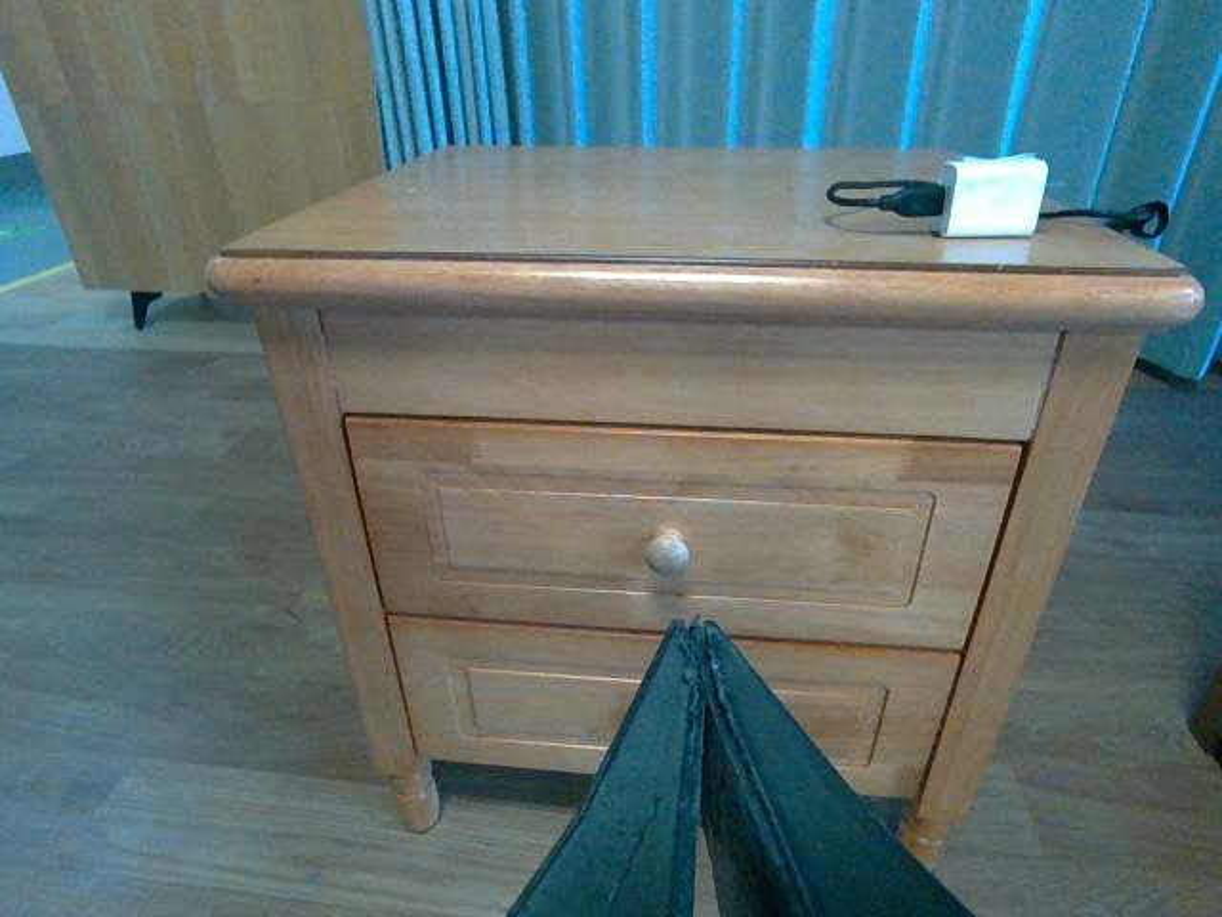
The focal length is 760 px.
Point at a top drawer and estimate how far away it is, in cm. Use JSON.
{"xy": [659, 373], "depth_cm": 39.1}
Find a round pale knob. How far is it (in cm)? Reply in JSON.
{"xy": [669, 554], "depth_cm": 42.9}
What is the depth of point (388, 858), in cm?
62.8
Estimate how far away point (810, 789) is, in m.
0.07
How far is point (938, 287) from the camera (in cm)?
34.5
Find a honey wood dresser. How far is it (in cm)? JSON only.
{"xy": [608, 392], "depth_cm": 40.1}
